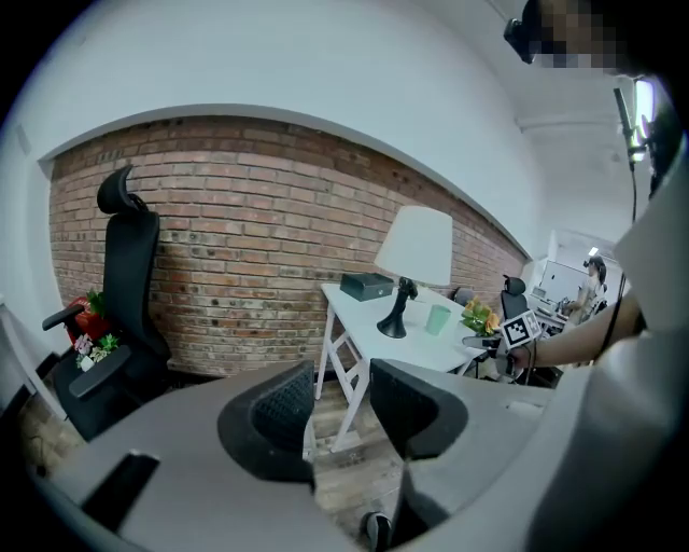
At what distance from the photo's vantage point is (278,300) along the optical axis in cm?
77.8

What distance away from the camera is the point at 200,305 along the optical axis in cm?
64.0

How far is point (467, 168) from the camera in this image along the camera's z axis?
0.762 metres

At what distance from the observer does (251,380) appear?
0.069 meters

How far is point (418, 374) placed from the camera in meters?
0.078

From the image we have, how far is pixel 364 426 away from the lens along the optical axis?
2.588 ft

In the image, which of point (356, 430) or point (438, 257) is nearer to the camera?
point (438, 257)

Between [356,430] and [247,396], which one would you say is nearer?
[247,396]

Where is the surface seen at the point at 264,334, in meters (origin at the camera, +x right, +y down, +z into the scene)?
(-0.435, 0.304, 0.809)

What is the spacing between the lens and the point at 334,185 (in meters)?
0.698

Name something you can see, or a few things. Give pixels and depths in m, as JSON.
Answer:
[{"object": "lamp", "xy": [415, 253], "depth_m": 0.360}]

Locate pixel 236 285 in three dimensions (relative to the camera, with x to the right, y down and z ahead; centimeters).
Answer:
(-50.5, 3.0, 68.1)

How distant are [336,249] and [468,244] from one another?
1.168 meters

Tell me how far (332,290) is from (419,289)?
22.40 inches

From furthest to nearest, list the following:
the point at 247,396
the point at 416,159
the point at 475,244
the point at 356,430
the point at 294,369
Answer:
the point at 475,244, the point at 356,430, the point at 416,159, the point at 294,369, the point at 247,396

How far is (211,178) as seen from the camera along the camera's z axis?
19.88 inches

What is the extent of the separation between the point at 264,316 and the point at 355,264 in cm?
54.8

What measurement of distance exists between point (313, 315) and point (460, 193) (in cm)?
118.7
